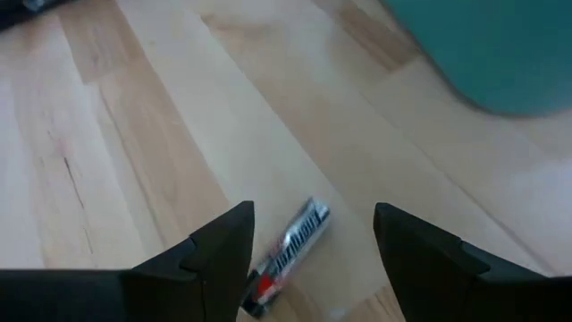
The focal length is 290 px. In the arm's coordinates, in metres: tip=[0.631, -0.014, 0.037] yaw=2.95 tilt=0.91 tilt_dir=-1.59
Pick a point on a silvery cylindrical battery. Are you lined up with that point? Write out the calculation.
Silvery cylindrical battery: at (288, 253)
Spot straight below the gripper: (315, 214)
Gap right in the picture ≈ -0.012 m
Gap up in the picture ≈ -0.013 m
Picture right, in the arm's axes = (cos(yaw), sin(yaw)) = (cos(2.95), sin(2.95)) = (-0.982, 0.190)
Picture up, in the arm's axes = (-sin(yaw), cos(yaw)) = (-0.190, -0.982)
Move = gap right * picture right + gap up * picture up = -0.012 * (-0.982, 0.190) + (-0.013) * (-0.190, -0.982) = (0.014, 0.010) m
Goal = tip + move = (0.631, -0.014) + (0.014, 0.010) = (0.645, -0.004) m
Distance to move = sqrt(0.014^2 + 0.010^2) = 0.017 m
Lined up (within 0.02 m)? 0.017 < 0.02, so yes
